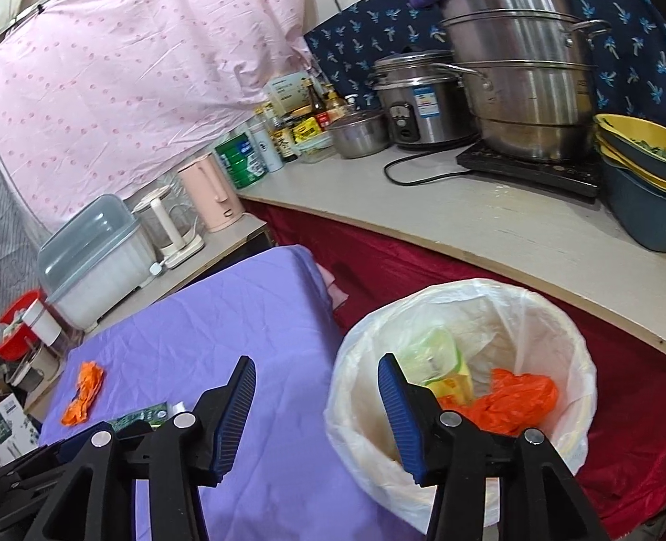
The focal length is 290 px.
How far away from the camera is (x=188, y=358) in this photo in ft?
1.341

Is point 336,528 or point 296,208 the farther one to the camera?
point 296,208

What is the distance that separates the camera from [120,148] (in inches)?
29.75

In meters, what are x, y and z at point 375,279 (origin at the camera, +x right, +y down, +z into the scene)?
(0.110, 0.024, 0.763)

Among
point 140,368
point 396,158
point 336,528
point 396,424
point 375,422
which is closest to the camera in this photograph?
point 396,424

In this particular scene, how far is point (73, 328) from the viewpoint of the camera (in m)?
0.657

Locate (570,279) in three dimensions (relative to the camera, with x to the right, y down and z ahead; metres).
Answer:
(0.266, 0.004, 0.252)

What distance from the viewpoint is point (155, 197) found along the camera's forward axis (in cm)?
72.6

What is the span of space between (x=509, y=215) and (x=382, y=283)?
40.8 cm

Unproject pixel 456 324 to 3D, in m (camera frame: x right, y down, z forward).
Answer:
(0.157, 0.066, 0.348)

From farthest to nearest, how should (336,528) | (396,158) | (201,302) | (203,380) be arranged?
1. (396,158)
2. (201,302)
3. (203,380)
4. (336,528)

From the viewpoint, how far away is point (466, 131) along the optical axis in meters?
0.641

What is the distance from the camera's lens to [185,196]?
0.975 meters

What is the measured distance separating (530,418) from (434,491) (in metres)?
0.118

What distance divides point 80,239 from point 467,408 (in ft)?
3.299

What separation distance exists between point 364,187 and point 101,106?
919 mm

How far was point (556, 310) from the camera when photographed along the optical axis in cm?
24.3

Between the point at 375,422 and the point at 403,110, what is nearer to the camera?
the point at 375,422

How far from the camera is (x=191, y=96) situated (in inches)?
33.30

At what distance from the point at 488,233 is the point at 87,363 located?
75.3 cm

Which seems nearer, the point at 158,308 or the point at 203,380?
the point at 203,380

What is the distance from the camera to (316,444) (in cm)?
25.4

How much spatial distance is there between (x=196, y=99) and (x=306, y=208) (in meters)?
0.688
